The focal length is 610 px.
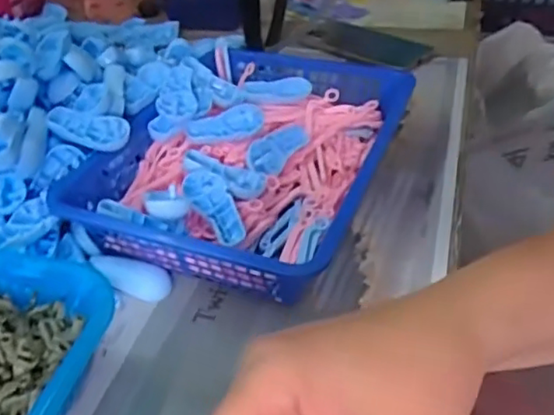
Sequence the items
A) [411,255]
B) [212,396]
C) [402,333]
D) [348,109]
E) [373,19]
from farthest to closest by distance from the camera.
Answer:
[373,19], [348,109], [411,255], [212,396], [402,333]

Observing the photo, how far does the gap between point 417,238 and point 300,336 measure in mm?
292

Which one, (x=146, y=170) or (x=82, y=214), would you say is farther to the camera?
(x=146, y=170)

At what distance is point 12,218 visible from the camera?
1.439 feet

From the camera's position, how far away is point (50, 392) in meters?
0.34

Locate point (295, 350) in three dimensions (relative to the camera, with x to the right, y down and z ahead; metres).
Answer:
(0.006, 0.049, 0.212)

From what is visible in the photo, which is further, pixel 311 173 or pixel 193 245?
pixel 311 173

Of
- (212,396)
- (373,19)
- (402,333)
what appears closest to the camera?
(402,333)

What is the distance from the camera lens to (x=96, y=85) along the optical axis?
0.51 m

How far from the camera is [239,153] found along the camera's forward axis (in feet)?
1.76

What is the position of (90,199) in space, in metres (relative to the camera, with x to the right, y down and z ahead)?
(-0.148, -0.006, 0.480)

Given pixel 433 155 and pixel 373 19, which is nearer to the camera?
pixel 433 155

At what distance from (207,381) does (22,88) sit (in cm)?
27.3

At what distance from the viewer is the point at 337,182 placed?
0.52 metres

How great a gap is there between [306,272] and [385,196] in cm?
17.9

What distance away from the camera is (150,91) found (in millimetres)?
551

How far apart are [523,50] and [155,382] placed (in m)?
1.07

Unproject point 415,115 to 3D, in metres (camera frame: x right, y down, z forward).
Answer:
(0.142, -0.095, 0.638)

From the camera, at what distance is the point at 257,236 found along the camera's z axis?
486mm

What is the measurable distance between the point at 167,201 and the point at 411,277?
187mm

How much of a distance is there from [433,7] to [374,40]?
0.10m

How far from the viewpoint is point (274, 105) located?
23.10 inches

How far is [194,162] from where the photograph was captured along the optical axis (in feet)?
1.61
